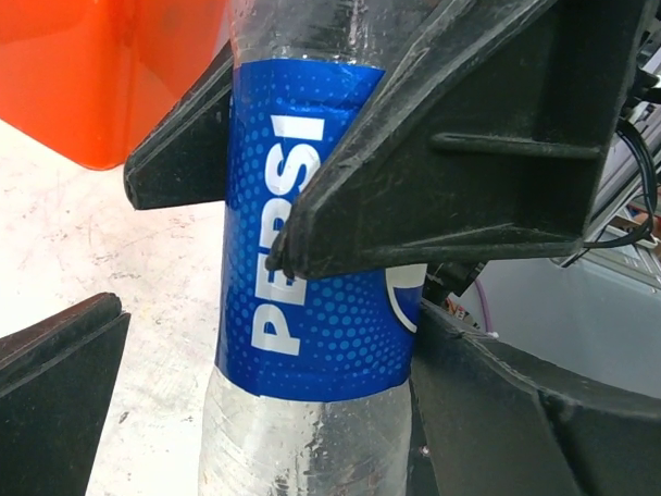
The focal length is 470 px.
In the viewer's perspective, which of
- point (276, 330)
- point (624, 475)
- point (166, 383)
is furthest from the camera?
point (166, 383)

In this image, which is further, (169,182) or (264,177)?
(169,182)

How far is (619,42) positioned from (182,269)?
463mm

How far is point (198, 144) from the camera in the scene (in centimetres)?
12.3

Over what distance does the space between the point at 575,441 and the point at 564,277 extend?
2.612 feet

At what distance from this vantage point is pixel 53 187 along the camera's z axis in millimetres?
526

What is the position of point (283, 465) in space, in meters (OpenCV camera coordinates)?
(-0.012, 0.055, 0.118)

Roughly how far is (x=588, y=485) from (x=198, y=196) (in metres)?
0.107

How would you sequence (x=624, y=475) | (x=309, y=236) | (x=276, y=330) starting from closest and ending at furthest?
(x=624, y=475), (x=309, y=236), (x=276, y=330)

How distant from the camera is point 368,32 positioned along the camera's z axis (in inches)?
3.89

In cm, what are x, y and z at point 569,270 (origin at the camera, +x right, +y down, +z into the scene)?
(38.6, 3.7, 81.4)

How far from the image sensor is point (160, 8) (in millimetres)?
498

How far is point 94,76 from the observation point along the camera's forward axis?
1.608 feet

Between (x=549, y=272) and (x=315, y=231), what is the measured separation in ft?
2.562

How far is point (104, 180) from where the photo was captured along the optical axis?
56.9 centimetres

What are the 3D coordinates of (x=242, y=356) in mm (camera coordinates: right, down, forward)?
(-21, 26, 111)

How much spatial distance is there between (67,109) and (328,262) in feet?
1.845

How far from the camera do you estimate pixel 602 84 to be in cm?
10.9

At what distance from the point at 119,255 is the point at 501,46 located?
472mm

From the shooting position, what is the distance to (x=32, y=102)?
54.3 cm

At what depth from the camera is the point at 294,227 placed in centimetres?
8.5
